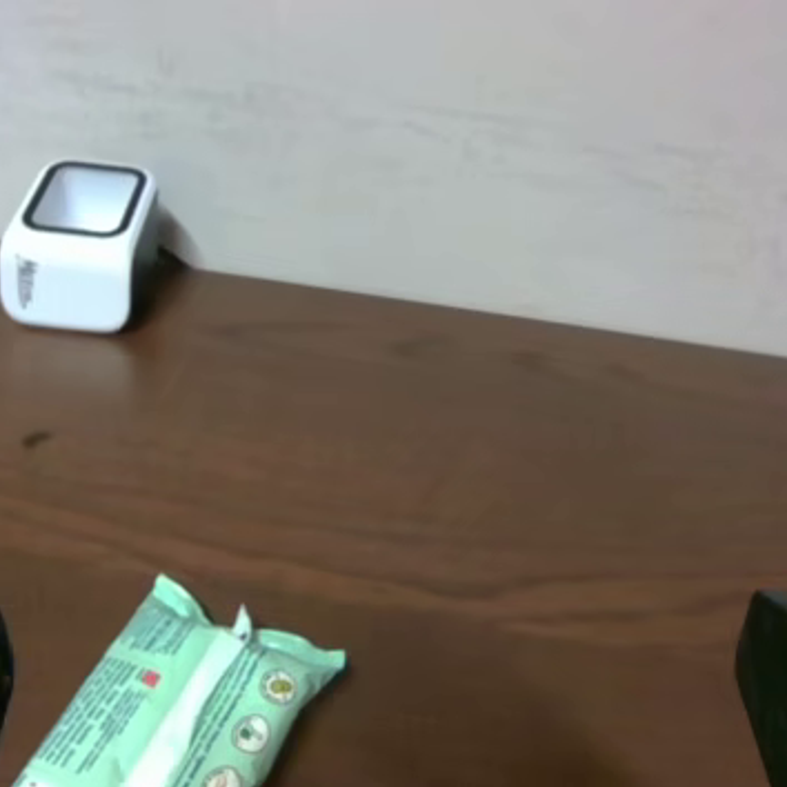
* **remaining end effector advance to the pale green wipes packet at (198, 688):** 10.4 centimetres
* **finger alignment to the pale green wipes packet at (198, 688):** left: 5.5 centimetres, down: 11.5 centimetres
